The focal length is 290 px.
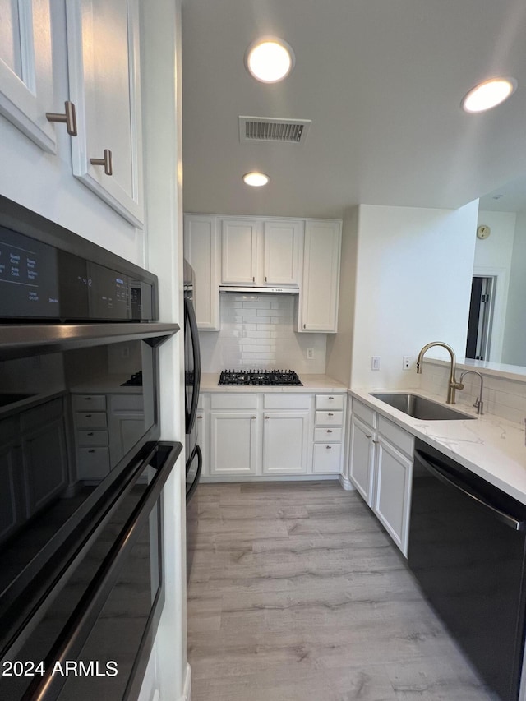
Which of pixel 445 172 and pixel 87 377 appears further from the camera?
pixel 445 172

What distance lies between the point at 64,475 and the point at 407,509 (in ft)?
6.21

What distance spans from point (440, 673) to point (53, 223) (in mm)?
2088

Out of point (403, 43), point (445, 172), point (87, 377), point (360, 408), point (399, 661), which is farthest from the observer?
point (360, 408)

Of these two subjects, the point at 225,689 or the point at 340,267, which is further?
the point at 340,267

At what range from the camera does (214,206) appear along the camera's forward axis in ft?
8.50

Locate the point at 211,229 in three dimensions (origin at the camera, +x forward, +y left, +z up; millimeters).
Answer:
(2758, 484, 1139)

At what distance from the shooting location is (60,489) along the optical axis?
0.43 metres

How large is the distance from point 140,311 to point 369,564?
205 cm

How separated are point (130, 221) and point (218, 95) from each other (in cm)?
96

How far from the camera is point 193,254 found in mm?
2748

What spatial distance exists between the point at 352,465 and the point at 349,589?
103cm

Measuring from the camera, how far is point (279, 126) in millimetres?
1538

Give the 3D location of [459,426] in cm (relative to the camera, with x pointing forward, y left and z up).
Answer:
(167, -112, -43)

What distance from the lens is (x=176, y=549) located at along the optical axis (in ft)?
3.33

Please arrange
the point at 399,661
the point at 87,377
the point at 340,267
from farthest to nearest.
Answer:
the point at 340,267 > the point at 399,661 > the point at 87,377

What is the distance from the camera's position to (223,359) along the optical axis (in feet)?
10.3

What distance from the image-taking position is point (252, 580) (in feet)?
5.58

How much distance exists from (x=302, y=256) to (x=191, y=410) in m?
1.99

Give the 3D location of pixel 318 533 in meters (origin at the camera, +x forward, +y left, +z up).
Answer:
(2.09, -0.40, -1.31)

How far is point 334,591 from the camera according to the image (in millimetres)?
1642

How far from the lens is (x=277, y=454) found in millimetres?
2684

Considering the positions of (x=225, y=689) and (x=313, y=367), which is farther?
(x=313, y=367)
